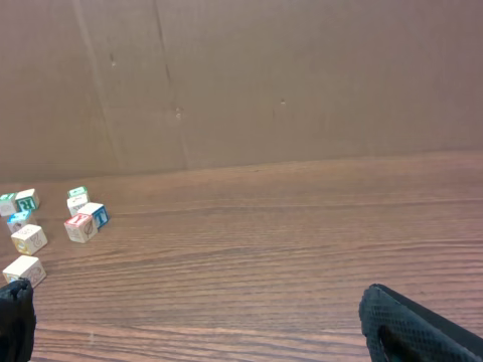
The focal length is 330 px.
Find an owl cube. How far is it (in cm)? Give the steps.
Location: (28, 237)
Endpoints: (15, 246), (43, 232)
Span in the image = √((43 - 15)² + (246 - 232)²) = 31 px
Actual span ≈ 4.2 cm
Depth = focal length · actual span / span in the image = 330 · 4.2 / 31 = 44.7 cm
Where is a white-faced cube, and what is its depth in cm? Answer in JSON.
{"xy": [5, 202], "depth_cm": 57.7}
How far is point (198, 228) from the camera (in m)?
0.458
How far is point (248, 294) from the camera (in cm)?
33.4
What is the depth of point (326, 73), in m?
0.536
